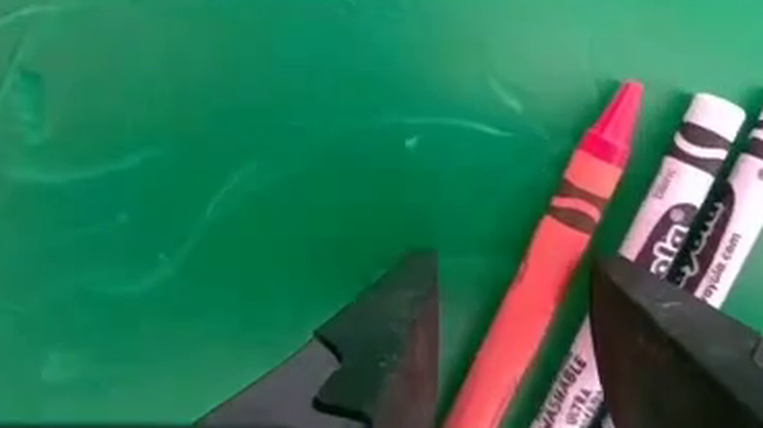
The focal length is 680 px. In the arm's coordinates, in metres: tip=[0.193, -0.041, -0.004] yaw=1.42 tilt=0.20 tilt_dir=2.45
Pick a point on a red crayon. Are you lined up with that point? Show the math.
Red crayon: at (534, 302)
Going straight down, the gripper lands at: (529, 281)
Error right in the image ≈ 0.001 m
Error up in the image ≈ -0.004 m
Image right, in the arm's axes = (cos(yaw), sin(yaw)) = (cos(1.42), sin(1.42)) = (0.150, 0.989)
Image up, in the arm's axes = (-sin(yaw), cos(yaw)) = (-0.989, 0.150)
Move = error right * image right + error up * image up = 0.001 * (0.150, 0.989) + (-0.004) * (-0.989, 0.150) = (0.004, 0.000) m
New position = tip + move = (0.193, -0.041) + (0.004, 0.000) = (0.197, -0.041) m
Distance to move = sqrt(0.004^2 + 0.000^2) = 0.004 m
Lined up (within 0.02 m)? 0.004 < 0.02, so yes
